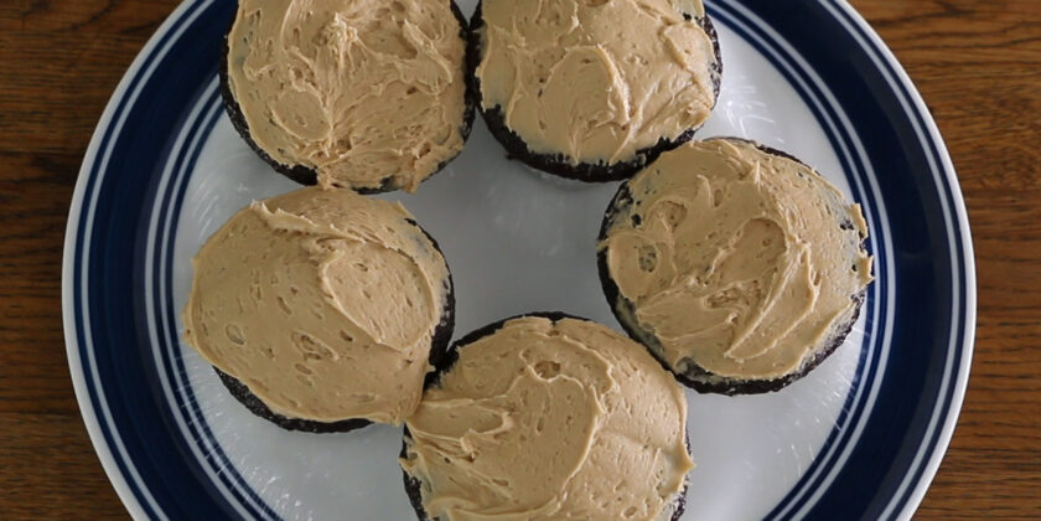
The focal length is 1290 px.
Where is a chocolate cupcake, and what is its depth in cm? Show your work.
Pixel: (734, 266)
Opposite edges: (605, 216), (858, 313)
Apparent size = √((858 − 605)² + (313 − 216)²) = 271 px
Actual size ≈ 7.0 cm
Depth = focal length × actual size ÷ apparent size = 1290 × 7.0 ÷ 271 = 33.3 cm
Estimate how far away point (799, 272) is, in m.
0.327
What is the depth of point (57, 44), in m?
0.387
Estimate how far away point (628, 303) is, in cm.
34.4
